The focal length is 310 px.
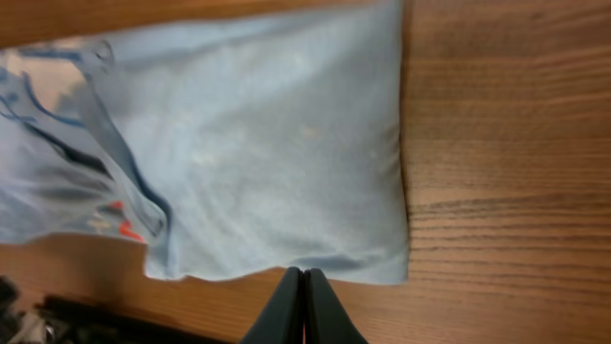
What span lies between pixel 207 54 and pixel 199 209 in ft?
0.389

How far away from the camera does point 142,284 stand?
1.126ft

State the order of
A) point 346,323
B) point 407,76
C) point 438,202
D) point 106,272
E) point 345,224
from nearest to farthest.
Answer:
1. point 346,323
2. point 407,76
3. point 438,202
4. point 345,224
5. point 106,272

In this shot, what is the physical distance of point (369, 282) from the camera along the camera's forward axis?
22.5 centimetres

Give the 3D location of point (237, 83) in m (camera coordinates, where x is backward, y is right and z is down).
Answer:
(-0.193, -0.043, -0.055)

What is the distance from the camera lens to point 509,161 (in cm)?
16.7

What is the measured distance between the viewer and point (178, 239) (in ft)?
0.859

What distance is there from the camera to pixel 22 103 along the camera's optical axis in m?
0.236

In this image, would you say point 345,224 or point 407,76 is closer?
point 407,76

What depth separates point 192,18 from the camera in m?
0.189

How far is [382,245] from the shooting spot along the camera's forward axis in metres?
0.209

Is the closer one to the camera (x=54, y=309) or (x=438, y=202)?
(x=438, y=202)

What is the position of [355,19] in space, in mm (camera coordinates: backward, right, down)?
(-160, 26, -79)

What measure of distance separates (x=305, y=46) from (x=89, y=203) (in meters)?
0.258

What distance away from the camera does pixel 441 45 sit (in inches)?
6.05

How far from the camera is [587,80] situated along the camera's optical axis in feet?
0.464

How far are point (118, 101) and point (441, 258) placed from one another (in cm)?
25.4

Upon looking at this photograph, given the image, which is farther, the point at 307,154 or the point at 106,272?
the point at 106,272

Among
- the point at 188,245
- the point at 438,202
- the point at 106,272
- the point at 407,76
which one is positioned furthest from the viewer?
the point at 106,272

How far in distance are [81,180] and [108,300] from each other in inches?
7.78

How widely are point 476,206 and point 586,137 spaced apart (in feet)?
0.200

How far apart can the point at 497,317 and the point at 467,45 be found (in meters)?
0.180

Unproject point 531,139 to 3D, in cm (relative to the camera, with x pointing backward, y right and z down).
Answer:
(-15.9, 11.6, -1.7)
